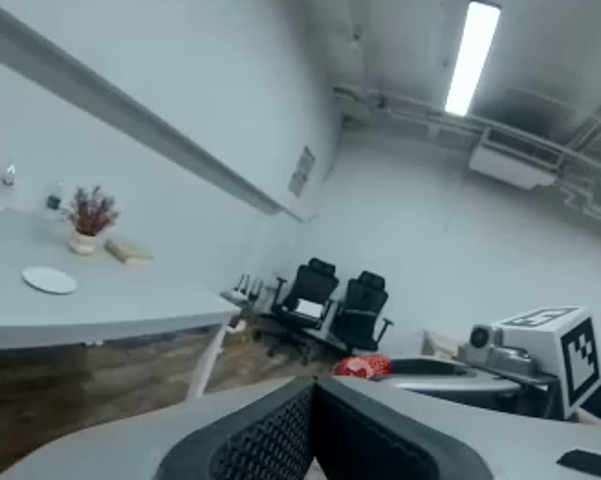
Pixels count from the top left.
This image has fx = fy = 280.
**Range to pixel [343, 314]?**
3040 mm

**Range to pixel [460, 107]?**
2099 mm

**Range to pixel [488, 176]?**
3166 mm

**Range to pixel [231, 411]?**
78 mm

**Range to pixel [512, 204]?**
3020 mm

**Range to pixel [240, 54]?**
1706 mm

